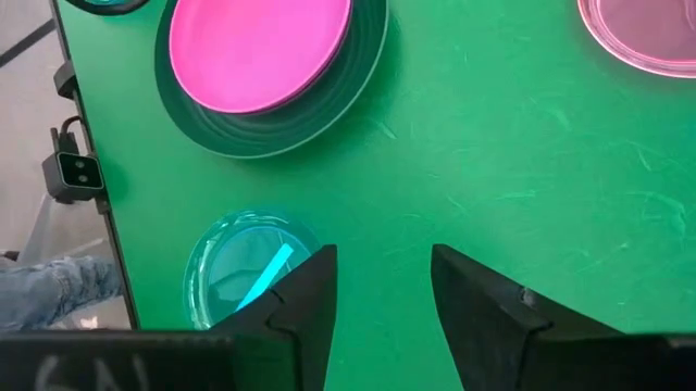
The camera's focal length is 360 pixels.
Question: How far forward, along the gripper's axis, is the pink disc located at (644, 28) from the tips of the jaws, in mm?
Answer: 203 mm or so.

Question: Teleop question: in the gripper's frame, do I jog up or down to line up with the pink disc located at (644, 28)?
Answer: Go up.

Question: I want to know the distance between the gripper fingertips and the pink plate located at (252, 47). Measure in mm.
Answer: approx 297 mm

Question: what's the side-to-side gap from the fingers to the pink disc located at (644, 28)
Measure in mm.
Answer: Looks like 215 mm right.

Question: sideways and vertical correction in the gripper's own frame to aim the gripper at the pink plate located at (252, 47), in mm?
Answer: Go 102 mm left and 72 mm up.

